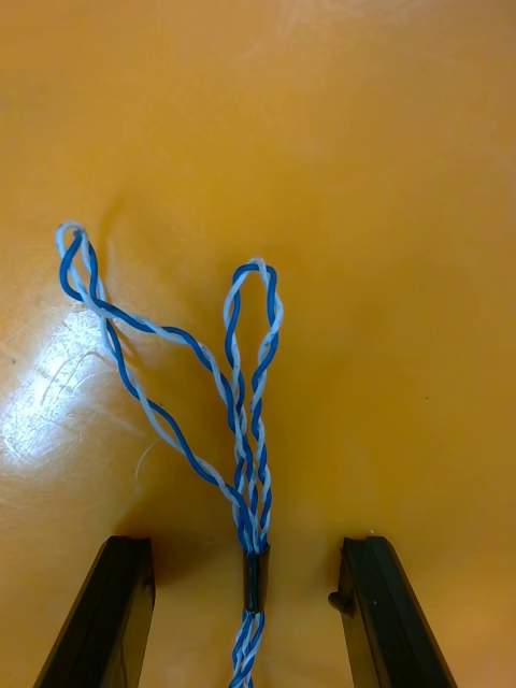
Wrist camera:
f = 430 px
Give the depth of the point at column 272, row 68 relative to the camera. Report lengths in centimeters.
6.7 centimeters
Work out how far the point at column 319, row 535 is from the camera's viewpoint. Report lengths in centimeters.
9.8 centimeters
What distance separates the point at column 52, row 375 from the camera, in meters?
0.086 meters
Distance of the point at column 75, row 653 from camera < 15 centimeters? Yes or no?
Yes
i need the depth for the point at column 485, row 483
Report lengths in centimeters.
9.2 centimeters
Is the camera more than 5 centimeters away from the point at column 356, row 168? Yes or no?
Yes
